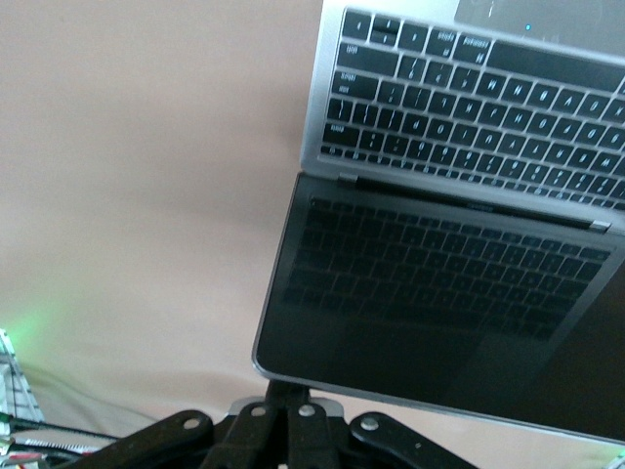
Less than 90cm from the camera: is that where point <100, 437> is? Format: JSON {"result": true}
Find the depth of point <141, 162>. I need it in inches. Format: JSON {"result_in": 12.4}
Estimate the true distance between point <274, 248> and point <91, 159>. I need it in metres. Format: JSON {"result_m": 0.174}
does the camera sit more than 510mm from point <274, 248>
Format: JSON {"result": false}
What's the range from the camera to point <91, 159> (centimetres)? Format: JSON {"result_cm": 31.6}
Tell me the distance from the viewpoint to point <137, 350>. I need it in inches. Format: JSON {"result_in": 17.8}
